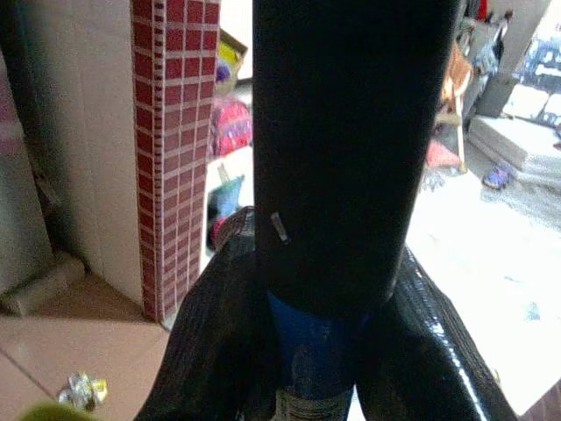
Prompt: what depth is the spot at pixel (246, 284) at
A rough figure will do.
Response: 6 cm

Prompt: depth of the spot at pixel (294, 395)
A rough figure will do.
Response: 7 cm

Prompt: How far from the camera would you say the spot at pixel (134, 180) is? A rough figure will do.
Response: 80 cm

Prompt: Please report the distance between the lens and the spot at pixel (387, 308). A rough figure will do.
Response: 6 cm

